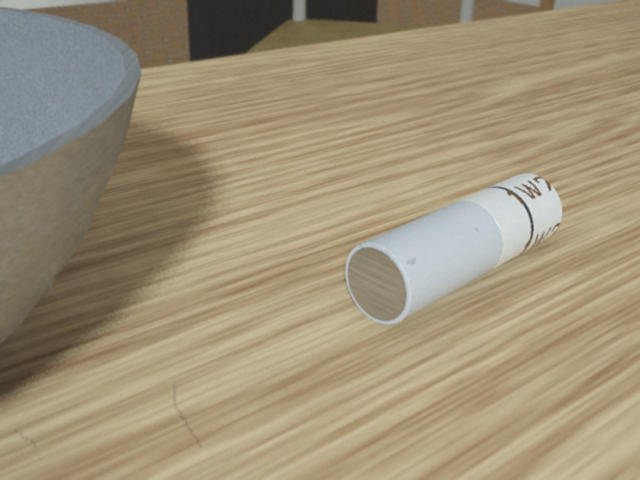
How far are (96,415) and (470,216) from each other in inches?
4.07

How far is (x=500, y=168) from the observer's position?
0.290 metres

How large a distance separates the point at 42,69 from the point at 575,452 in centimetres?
15.5

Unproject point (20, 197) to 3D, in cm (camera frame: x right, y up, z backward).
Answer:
(-4.0, 0.6, -10.3)

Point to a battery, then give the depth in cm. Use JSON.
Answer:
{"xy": [450, 247], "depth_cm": 18.9}

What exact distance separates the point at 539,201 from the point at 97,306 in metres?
0.123

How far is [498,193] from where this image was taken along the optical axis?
0.212 m

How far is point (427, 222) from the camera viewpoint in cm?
19.3

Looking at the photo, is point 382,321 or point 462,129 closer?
point 382,321

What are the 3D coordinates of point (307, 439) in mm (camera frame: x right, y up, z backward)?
(-2, -39, -150)

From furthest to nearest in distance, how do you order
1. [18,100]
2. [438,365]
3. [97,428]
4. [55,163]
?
[18,100], [438,365], [97,428], [55,163]

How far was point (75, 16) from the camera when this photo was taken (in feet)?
13.948

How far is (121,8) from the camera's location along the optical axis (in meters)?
4.516

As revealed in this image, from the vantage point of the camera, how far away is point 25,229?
0.354 ft

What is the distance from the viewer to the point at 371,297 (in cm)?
18.8

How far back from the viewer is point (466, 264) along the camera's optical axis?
19.2cm

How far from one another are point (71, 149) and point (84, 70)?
78 mm

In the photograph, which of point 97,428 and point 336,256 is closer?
point 97,428
